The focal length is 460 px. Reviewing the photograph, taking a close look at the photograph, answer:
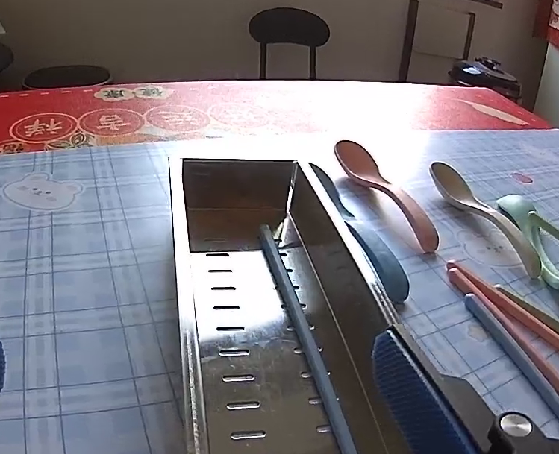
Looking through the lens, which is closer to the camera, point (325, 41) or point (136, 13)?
point (136, 13)

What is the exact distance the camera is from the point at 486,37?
5.704 feet

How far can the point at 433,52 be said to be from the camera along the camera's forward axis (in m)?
1.66

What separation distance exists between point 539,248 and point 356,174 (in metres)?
0.17

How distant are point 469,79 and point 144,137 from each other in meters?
1.33

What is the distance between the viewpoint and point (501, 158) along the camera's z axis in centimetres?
52.3

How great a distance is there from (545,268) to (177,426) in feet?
0.94

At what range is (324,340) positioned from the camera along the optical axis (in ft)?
0.78

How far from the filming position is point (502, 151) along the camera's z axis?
1.784 ft

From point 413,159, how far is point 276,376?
0.33 metres

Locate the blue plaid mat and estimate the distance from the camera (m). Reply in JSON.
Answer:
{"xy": [55, 270], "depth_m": 0.245}

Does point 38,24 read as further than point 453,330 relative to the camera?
Yes

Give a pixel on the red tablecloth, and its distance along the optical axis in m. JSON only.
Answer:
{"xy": [264, 106], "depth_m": 0.551}

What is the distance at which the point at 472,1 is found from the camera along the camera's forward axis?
1.62 meters

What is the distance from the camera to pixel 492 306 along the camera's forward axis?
27.0cm

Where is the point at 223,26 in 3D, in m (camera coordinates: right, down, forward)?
(-0.150, -0.597, 1.272)

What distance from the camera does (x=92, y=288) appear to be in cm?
24.0

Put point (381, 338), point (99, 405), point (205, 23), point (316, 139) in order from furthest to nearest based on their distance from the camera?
point (205, 23) > point (316, 139) > point (99, 405) > point (381, 338)

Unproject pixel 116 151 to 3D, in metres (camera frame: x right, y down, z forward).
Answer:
(-0.146, -0.068, 0.391)
